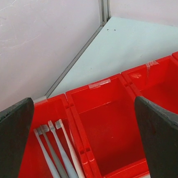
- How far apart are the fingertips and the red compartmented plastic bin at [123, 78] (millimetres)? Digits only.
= 221
